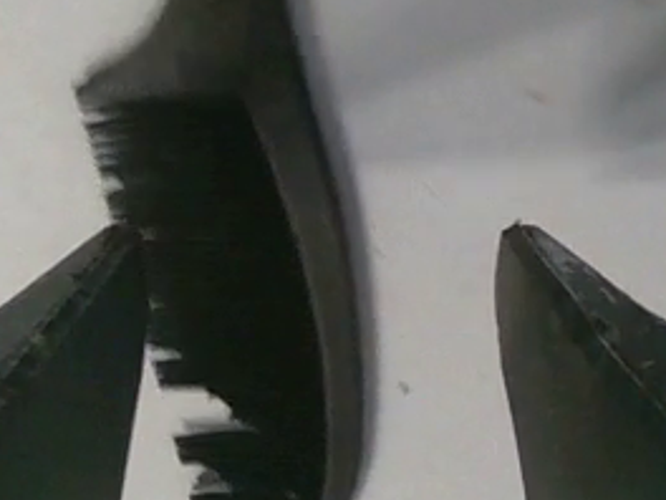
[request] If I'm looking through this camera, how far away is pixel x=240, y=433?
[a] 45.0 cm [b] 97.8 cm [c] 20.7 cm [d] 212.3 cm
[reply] [c]
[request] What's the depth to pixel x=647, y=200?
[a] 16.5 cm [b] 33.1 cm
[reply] [a]
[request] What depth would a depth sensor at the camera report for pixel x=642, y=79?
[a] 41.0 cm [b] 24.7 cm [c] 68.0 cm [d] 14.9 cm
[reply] [d]
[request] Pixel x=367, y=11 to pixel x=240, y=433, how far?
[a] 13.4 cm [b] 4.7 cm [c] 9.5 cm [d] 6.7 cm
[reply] [c]
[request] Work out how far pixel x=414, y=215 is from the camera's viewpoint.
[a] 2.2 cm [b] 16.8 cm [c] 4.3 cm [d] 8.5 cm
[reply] [b]
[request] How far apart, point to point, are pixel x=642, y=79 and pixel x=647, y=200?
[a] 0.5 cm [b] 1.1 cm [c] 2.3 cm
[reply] [c]
